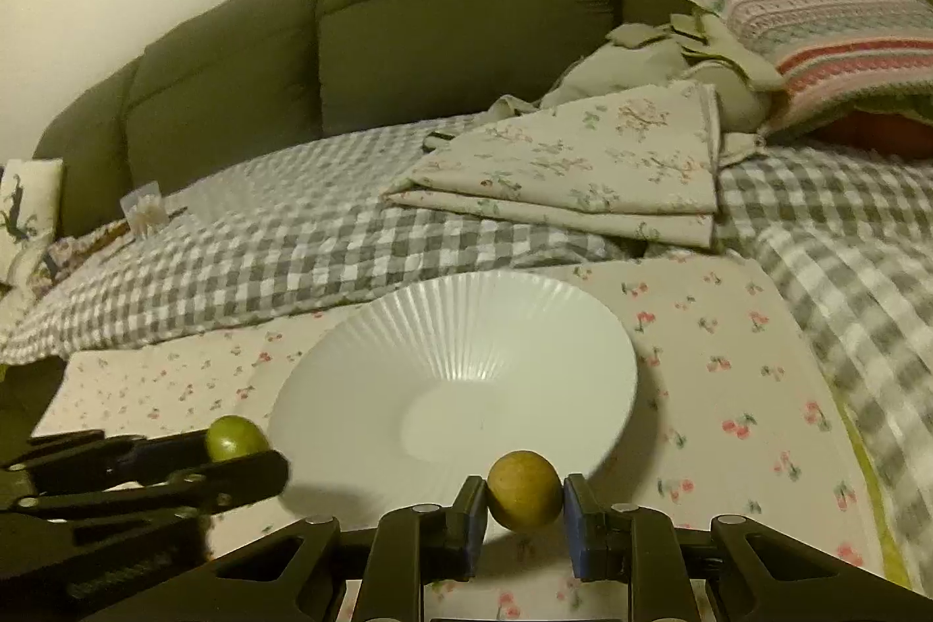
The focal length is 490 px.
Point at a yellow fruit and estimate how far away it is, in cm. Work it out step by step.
Pixel: (525, 494)
Endpoints: (522, 450), (527, 531)
Span in the image = √((527 − 522)² + (531 − 450)²) = 81 px
Actual span ≈ 2.2 cm
Depth = focal length × actual span / span in the image = 490 × 2.2 / 81 = 13.3 cm
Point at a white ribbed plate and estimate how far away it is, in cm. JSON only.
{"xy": [455, 372], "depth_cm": 31.7}
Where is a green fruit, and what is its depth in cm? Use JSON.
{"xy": [232, 437], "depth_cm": 17.3}
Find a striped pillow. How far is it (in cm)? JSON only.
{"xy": [843, 33], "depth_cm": 34.8}
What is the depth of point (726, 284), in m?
0.314
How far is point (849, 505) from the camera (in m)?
0.182
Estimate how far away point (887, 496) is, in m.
0.184
